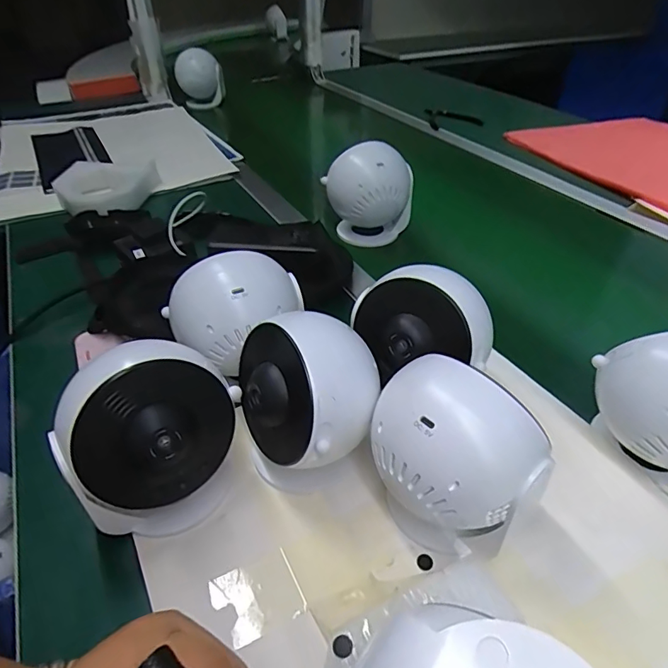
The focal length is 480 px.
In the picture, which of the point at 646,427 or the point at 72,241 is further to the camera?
the point at 72,241

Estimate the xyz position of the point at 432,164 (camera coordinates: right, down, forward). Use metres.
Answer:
(0.229, -0.392, 1.096)

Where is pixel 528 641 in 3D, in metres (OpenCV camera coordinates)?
(0.066, 0.104, 0.160)

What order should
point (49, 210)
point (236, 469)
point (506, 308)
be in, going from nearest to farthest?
point (236, 469) → point (49, 210) → point (506, 308)

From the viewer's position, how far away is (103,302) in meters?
0.516

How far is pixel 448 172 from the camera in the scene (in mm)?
1111

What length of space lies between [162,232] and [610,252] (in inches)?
43.09

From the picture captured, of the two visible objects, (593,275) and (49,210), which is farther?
(593,275)

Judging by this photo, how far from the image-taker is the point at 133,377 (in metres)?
0.286

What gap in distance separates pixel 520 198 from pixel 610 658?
1099 mm

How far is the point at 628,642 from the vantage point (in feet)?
0.892

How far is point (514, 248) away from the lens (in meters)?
1.275

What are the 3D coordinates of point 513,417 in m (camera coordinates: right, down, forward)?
(0.098, 0.045, 0.257)

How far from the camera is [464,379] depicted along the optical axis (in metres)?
0.270

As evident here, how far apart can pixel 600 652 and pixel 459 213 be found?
108.6cm

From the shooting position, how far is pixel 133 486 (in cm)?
29.8

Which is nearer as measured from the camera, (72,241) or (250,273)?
(250,273)

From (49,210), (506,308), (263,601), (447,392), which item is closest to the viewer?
(447,392)

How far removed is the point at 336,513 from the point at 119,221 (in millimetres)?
530

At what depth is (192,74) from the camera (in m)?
1.106

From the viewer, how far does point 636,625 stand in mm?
278

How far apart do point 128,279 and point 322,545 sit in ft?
1.177

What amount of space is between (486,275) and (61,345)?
1.114m
